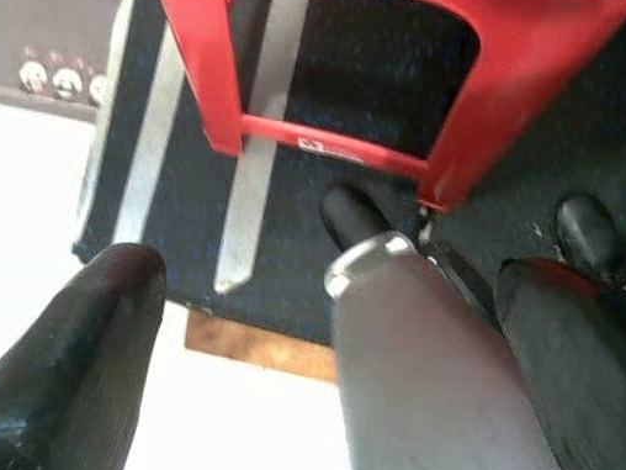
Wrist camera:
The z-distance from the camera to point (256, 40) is 62.4 cm.
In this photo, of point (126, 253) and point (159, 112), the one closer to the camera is point (126, 253).
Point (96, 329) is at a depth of 6.5 cm.
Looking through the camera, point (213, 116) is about 52.3 cm away.
